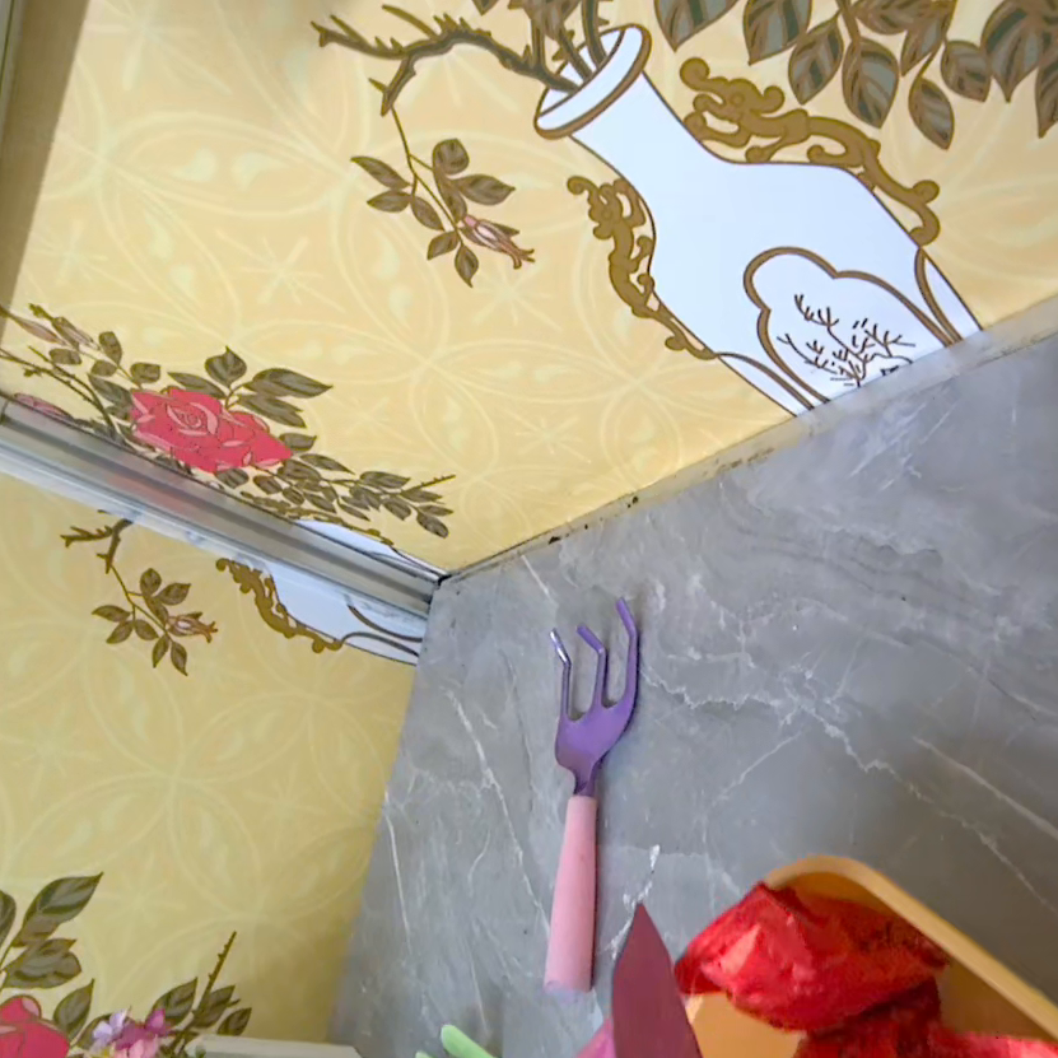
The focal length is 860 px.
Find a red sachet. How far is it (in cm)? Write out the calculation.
Position in the image: (810, 963)
Endpoints: (798, 1031), (824, 898)
Size in the image = sqrt((824 - 798)**2 + (1031 - 898)**2) = 136 px
Real size ~ 4.4 cm
Depth = focal length * real size / size in the image = 860 * 4.4 / 136 = 27.8 cm
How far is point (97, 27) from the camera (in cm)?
35.8
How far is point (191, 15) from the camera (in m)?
0.348
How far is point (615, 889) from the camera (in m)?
0.477
